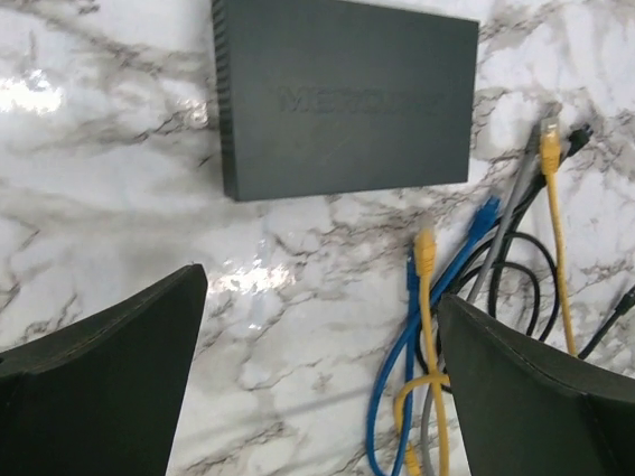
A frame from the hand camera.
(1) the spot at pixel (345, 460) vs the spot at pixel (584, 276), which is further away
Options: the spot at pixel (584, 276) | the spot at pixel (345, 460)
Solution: the spot at pixel (584, 276)
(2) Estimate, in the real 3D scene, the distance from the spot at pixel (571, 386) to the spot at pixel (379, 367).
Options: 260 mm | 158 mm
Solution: 260 mm
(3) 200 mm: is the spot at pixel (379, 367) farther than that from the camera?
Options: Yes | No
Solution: Yes
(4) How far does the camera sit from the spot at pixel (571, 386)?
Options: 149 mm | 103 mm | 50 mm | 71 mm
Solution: 71 mm
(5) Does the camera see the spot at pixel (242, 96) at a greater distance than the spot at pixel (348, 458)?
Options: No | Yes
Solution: No
